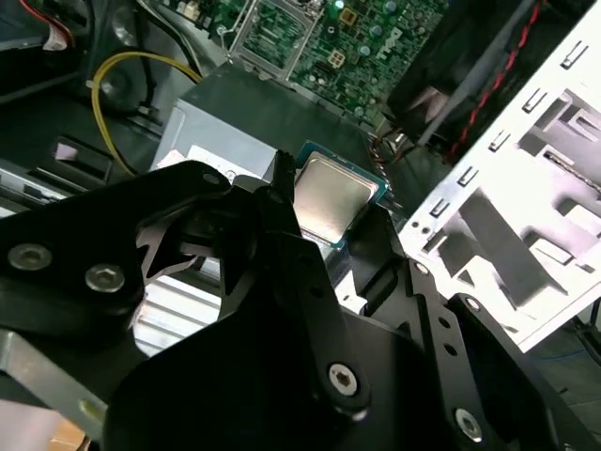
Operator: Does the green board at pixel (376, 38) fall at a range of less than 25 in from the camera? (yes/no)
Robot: yes
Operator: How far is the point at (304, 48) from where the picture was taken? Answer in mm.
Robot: approximately 301 mm
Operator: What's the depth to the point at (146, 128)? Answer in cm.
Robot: approximately 35.1 cm
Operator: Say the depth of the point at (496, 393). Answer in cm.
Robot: approximately 9.5 cm
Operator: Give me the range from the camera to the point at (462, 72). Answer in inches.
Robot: approximately 7.9 in
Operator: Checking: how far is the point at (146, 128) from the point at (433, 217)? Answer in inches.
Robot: approximately 10.9 in
